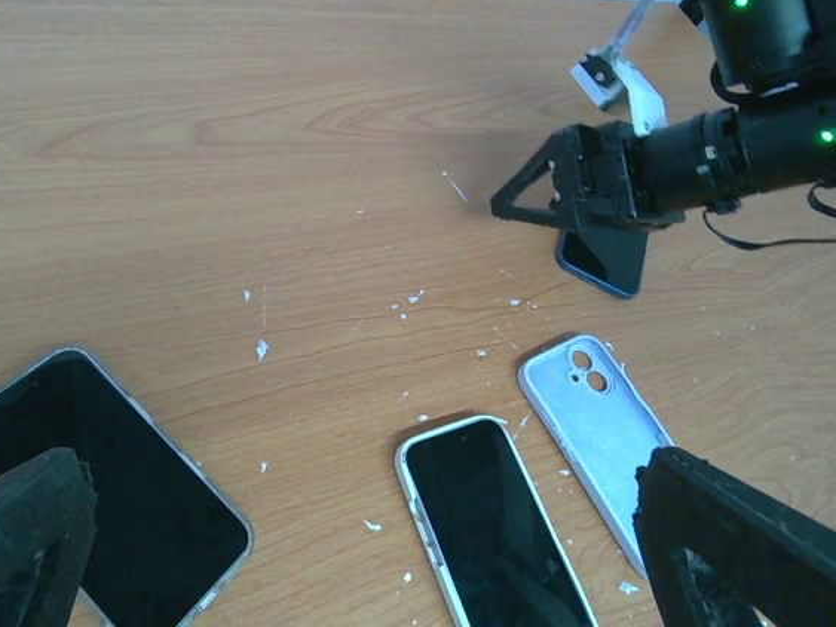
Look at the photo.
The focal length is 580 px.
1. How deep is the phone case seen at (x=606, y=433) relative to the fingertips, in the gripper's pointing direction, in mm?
approx. 239 mm
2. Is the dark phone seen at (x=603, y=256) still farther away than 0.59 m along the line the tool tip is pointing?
no
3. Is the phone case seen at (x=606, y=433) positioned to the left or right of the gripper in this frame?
right
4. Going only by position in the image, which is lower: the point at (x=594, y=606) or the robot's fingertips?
the point at (x=594, y=606)
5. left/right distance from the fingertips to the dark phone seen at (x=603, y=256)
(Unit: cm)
right: 19.5 cm
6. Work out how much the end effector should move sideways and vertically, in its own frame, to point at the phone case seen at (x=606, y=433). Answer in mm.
right: 165 mm; down: 190 mm
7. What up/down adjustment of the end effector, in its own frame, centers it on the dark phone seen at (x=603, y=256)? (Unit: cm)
down: 11.3 cm
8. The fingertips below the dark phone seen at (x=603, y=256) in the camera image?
yes
